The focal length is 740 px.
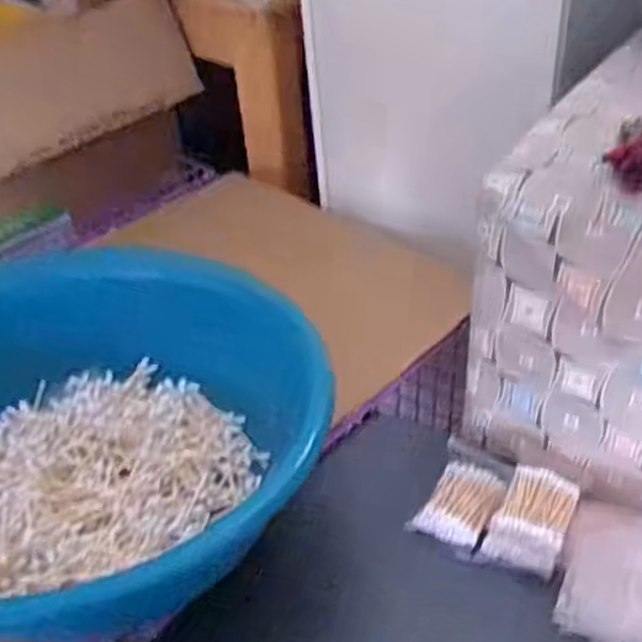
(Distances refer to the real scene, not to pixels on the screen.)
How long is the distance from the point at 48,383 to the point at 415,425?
37.5 cm

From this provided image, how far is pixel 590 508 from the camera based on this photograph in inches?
25.91

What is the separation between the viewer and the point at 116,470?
2.248 ft

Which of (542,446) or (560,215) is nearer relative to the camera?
(560,215)

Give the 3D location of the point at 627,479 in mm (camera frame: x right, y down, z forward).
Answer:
(282, 145, 632)

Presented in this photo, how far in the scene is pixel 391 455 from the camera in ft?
2.70

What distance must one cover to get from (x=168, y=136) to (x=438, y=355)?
0.64 metres

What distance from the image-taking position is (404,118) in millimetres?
970

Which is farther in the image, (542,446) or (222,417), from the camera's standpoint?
(222,417)

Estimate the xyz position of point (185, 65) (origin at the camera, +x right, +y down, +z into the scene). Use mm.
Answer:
(-185, -363, 1243)

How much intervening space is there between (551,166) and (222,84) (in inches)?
32.52

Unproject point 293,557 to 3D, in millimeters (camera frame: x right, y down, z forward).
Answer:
(-27, 252, 771)

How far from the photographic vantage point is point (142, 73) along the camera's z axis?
1202 mm

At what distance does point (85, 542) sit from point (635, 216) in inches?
19.43

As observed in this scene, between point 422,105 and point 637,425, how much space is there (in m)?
0.53

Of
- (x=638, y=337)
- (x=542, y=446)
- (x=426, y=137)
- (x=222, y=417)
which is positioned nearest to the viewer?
(x=638, y=337)

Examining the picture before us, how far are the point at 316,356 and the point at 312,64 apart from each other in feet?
1.58

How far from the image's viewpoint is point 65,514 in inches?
25.12

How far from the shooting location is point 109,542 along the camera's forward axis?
0.61m

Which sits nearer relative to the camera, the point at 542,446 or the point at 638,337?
the point at 638,337

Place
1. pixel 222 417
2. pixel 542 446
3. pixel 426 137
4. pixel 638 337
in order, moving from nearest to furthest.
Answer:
pixel 638 337 → pixel 542 446 → pixel 222 417 → pixel 426 137

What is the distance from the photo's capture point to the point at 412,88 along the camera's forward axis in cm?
95.9

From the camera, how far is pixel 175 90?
125.4cm
